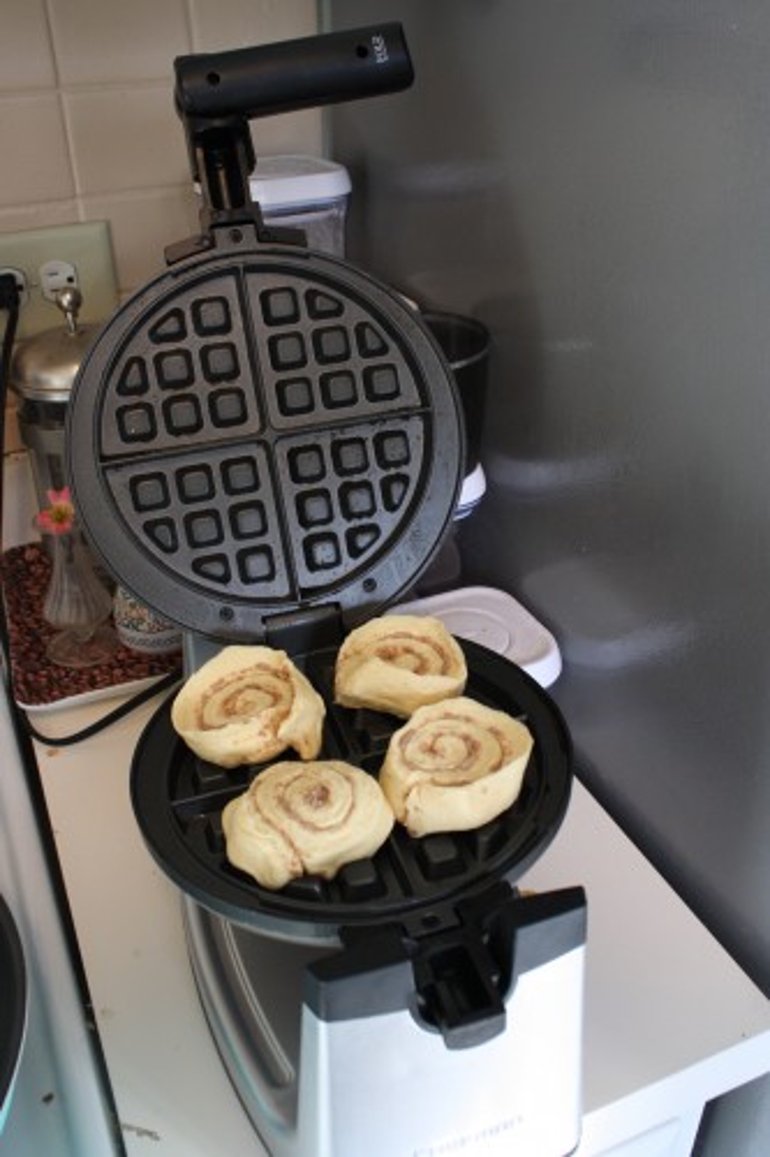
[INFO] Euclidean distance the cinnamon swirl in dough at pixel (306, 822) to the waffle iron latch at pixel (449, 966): 95 mm.
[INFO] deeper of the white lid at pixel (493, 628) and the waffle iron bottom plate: The white lid.
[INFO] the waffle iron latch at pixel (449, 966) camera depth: 644 mm.
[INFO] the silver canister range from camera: 1054 mm.
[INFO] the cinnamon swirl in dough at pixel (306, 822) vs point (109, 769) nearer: The cinnamon swirl in dough at pixel (306, 822).
